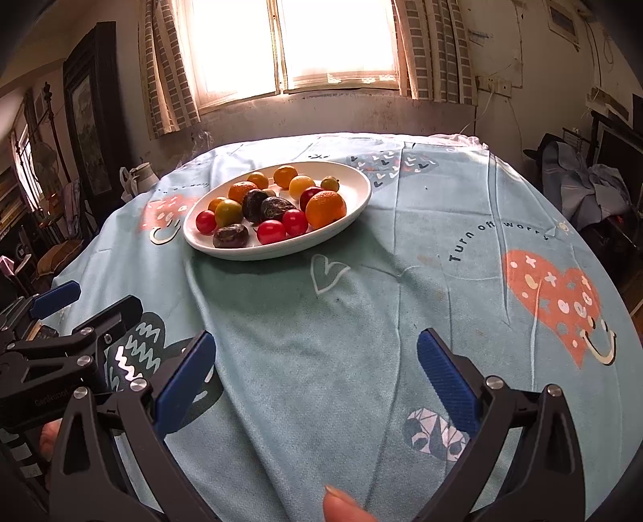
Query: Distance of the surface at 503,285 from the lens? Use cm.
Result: 18.2cm
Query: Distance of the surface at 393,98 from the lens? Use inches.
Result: 35.7in
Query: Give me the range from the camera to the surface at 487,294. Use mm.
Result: 180mm
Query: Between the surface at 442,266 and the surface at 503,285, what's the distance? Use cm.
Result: 6.6cm
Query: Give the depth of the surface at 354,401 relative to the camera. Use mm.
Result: 142mm
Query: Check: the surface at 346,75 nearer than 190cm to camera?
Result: yes
